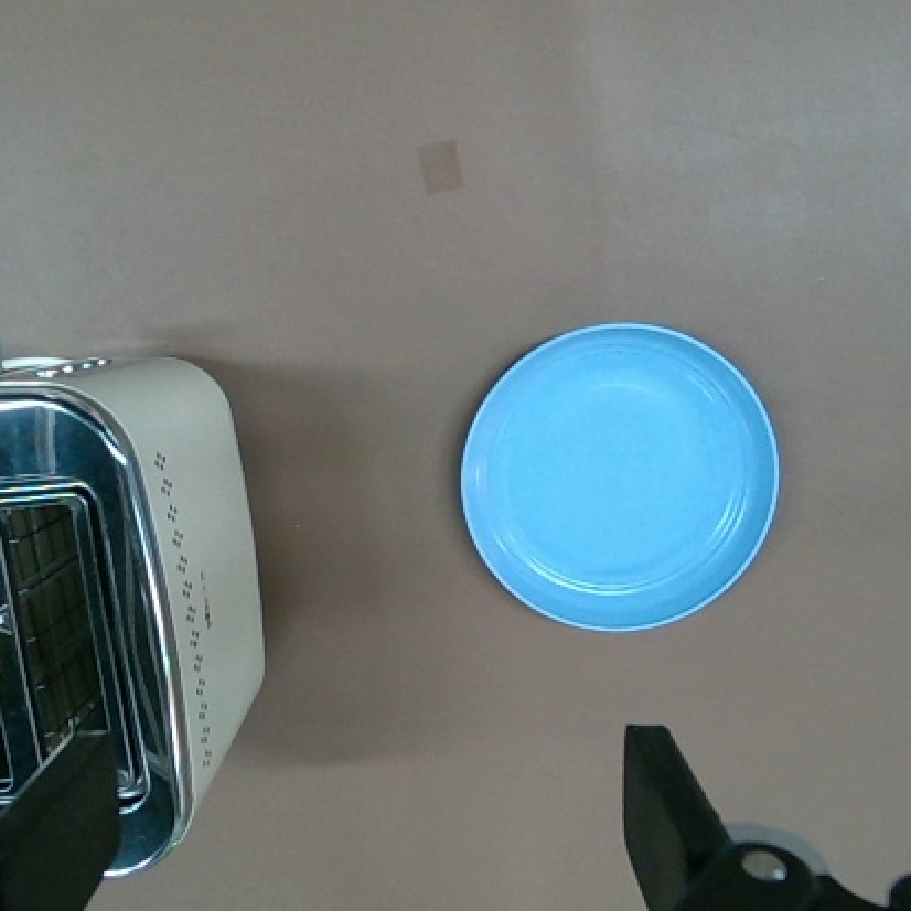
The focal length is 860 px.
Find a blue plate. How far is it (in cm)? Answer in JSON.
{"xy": [623, 468], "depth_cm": 55.0}
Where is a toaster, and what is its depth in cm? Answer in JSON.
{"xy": [87, 473], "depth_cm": 38.2}
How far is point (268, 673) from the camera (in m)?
0.589
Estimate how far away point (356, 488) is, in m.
0.566
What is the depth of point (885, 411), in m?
0.548
